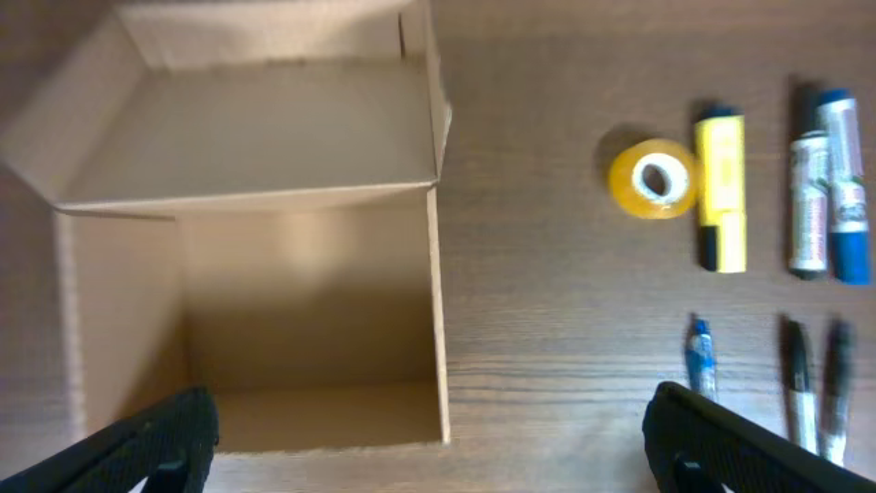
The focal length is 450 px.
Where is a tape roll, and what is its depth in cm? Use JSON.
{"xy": [661, 156], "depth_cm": 30.2}
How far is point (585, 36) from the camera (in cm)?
31.4
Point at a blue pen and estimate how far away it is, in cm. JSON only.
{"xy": [838, 114], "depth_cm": 30.5}
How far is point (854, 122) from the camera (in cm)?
30.8
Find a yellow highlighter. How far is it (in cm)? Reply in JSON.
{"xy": [719, 128], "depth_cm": 30.5}
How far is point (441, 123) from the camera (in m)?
0.24
